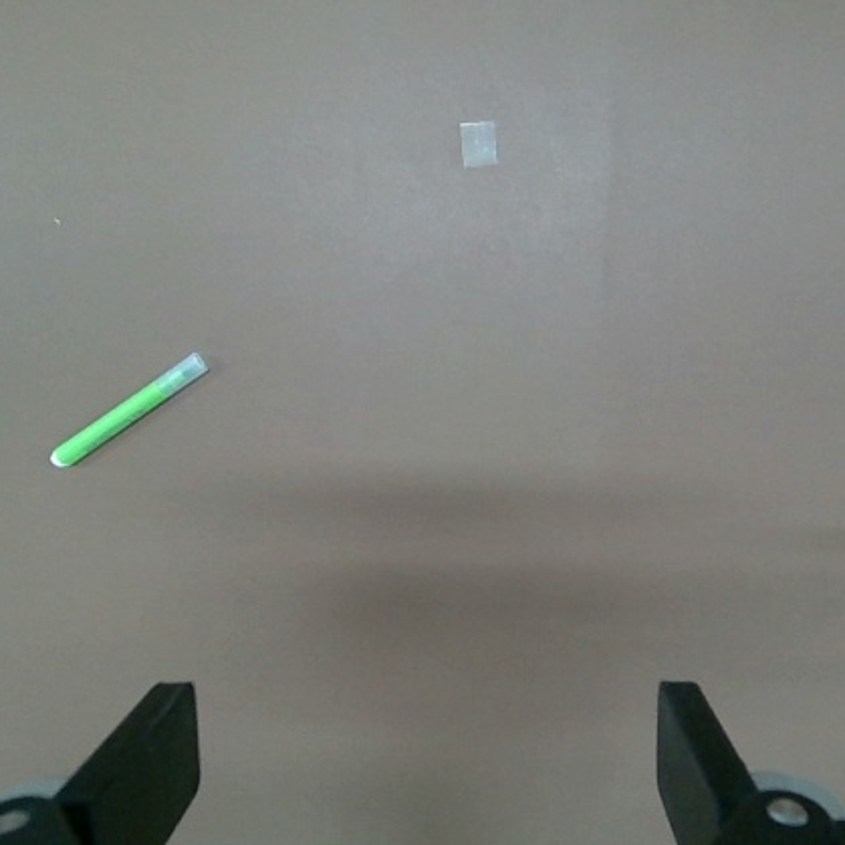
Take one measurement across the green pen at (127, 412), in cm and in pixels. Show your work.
Real size ≈ 13.8 cm
Endpoints: (53, 465), (205, 359)
Size in the image = sqrt((205 - 53)^2 + (465 - 359)^2) = 185 px
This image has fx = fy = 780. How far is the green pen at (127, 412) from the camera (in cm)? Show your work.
Distance = focal length * real size / size in the image = 780 * 13.8 / 185 = 58.2 cm
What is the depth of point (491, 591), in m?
0.58
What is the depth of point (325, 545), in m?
0.58
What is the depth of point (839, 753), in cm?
59.8
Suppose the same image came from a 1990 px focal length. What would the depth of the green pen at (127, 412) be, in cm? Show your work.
Distance = focal length * real size / size in the image = 1990 * 13.8 / 185 = 148.4 cm
